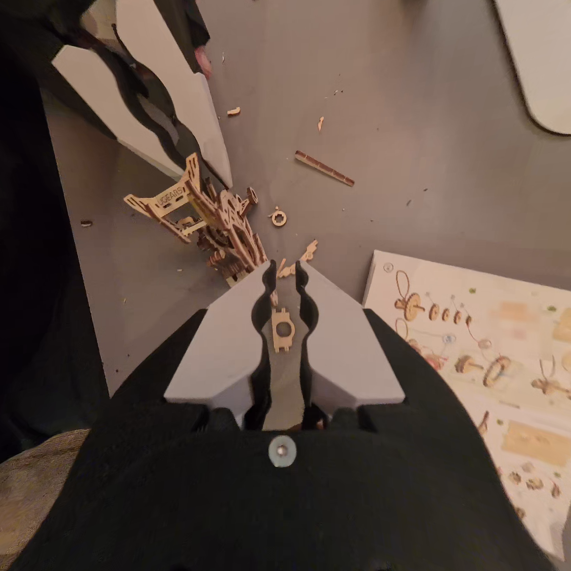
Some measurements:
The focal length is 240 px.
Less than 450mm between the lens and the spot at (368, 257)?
yes

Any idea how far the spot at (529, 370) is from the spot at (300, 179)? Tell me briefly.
About 210mm apart.

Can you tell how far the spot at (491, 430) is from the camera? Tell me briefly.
Around 168mm.

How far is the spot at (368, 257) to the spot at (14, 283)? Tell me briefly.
Approximately 308mm.

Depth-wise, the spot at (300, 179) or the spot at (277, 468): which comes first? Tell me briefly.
The spot at (277, 468).

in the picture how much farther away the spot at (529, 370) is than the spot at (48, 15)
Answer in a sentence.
The spot at (529, 370) is 40mm farther back.

